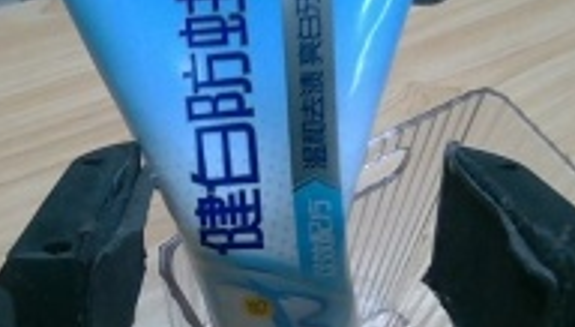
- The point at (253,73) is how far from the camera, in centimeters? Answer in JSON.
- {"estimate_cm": 9.6}
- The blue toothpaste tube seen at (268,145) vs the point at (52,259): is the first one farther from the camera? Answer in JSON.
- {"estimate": true}
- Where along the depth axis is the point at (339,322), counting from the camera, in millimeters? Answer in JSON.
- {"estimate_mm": 113}
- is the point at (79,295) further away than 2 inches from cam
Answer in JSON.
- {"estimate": true}
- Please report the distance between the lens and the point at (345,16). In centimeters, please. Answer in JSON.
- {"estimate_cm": 9.6}
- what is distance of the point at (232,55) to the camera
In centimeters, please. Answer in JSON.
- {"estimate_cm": 9.5}
